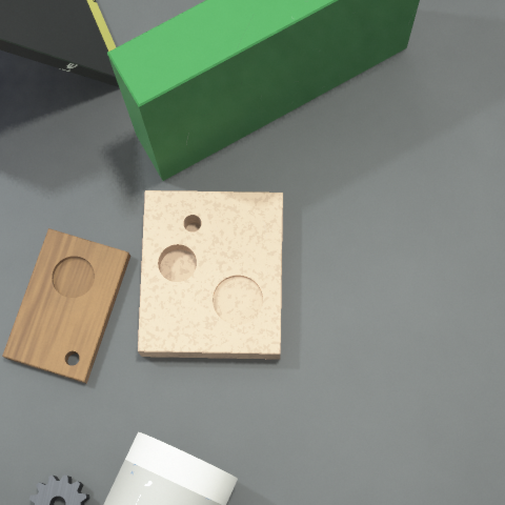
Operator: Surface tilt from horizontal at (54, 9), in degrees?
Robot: 63°
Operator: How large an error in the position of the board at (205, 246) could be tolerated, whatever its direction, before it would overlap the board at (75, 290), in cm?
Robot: 0.9 cm
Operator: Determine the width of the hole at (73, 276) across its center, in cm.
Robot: 2.3 cm
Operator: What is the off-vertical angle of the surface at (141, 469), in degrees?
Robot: 56°
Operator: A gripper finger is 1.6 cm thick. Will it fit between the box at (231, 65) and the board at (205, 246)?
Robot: no
